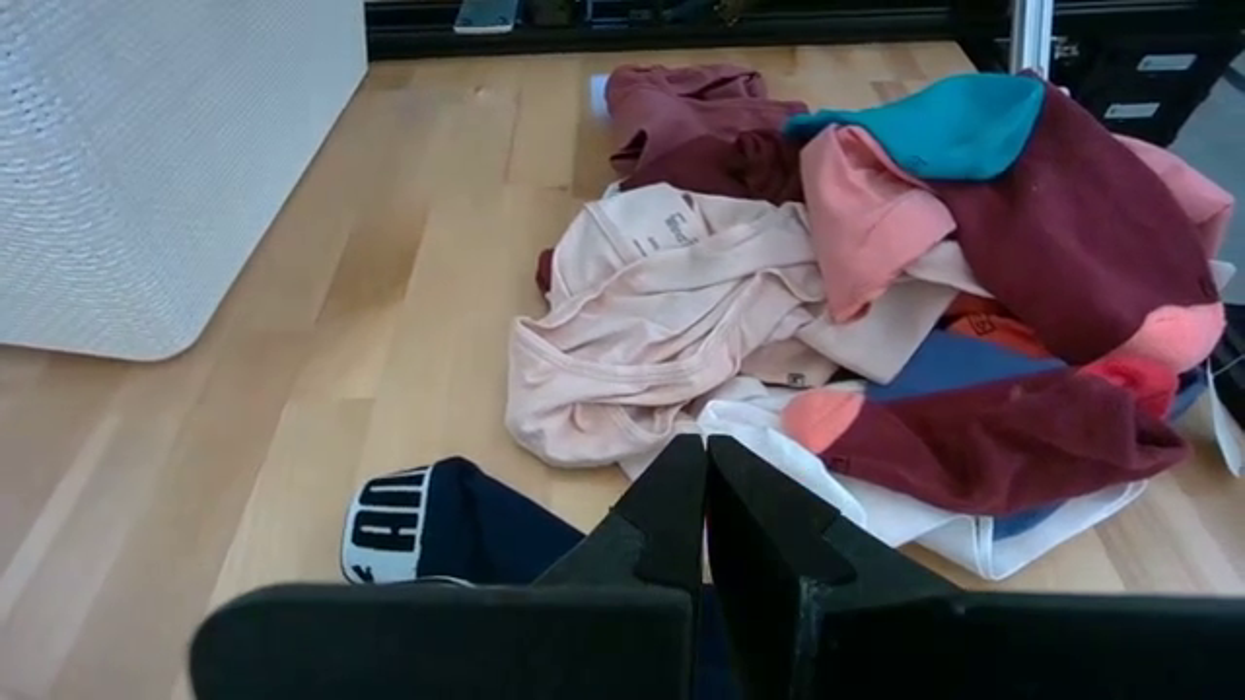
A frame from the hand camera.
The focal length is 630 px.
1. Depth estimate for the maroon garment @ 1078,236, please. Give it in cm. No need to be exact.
I'd say 26 centimetres.
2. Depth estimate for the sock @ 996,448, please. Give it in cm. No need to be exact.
24 centimetres.
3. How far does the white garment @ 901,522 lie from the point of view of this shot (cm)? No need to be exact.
That's 24 centimetres.
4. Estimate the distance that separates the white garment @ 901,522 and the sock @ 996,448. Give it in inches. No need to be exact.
It's about 2 inches.
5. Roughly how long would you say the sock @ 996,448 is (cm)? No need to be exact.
I'd put the sock @ 996,448 at 13 centimetres.
